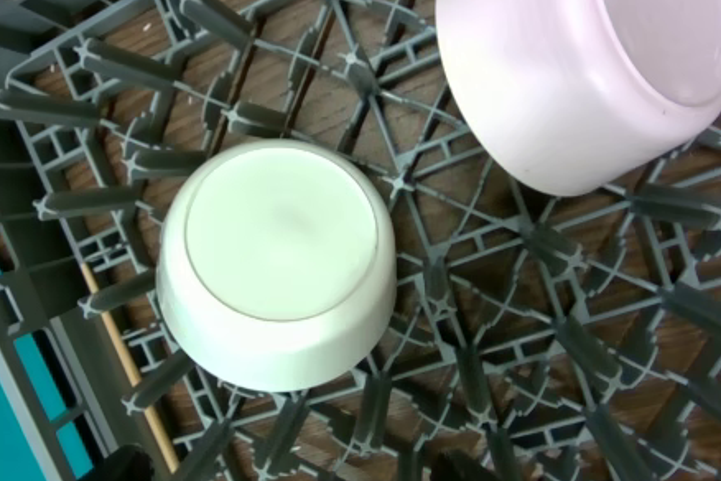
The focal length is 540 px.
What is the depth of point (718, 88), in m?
0.182
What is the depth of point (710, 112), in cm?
18.2
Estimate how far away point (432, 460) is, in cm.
32.3
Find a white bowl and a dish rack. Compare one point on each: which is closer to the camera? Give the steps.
White bowl: at (277, 264), depth ≈ 21.8 cm
Dish rack: at (38, 114), depth ≈ 27.1 cm
Comparison: 21.8 < 27.1
Closer: white bowl
